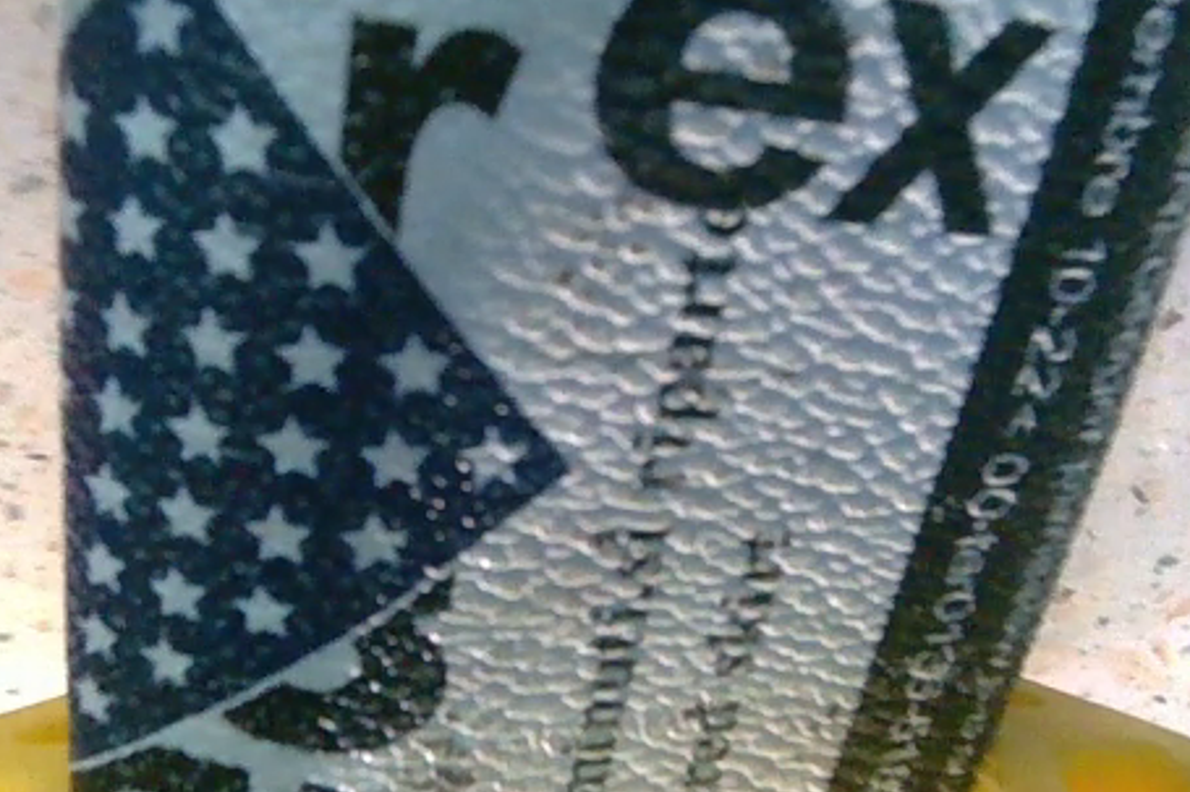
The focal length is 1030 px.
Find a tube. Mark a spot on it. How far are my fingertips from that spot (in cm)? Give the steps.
Where the fingertips would meet: at (505, 722), depth ≈ 9.3 cm
Tube: at (592, 280), depth ≈ 5.2 cm
Ahead = object depth - fingertip depth = 5.2 - 9.3 = -4.1 cm
Right of the fingertips ≈ 0.4 cm
Down from the fingertips ≈ -3.8 cm
Straight-line distance = √(ahead² + right² + down²) = √((-4.1)² + 0.4² + (-3.8)²) = 5.6 cm
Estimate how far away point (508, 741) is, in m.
0.060
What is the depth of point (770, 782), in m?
0.062
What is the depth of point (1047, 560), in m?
0.059
